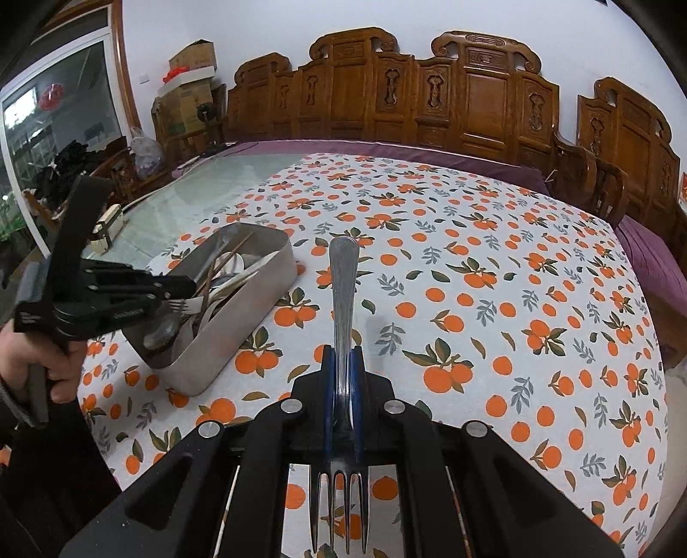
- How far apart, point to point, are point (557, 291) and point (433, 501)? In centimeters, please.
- It's about 34.5 centimeters.
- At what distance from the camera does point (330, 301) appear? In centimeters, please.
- Estimated at 28.9 centimeters.
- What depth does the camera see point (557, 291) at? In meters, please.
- Depth: 0.262 meters.
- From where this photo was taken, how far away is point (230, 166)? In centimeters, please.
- That's 76.7 centimeters.
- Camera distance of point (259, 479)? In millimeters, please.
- I'd estimate 50 millimeters.
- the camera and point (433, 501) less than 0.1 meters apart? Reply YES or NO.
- YES
